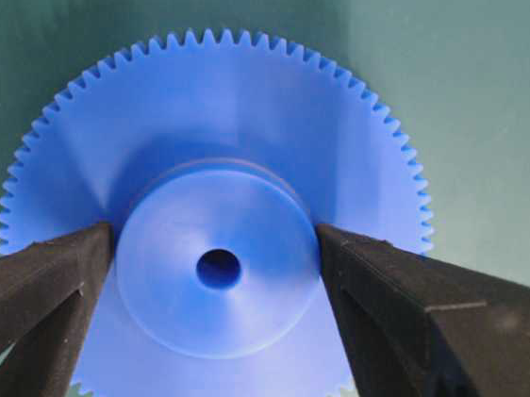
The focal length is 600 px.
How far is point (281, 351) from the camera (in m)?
0.178
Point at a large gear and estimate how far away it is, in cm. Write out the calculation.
Pixel: (217, 256)
Opposite edges: (0, 222), (430, 215)
Apparent size = √((430 − 0)² + (222 − 215)²) = 430 px
Actual size ≈ 12.1 cm
Depth = focal length × actual size ÷ apparent size = 600 × 12.1 ÷ 430 = 16.9 cm
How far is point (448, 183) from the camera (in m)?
0.182
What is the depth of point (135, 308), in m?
0.163
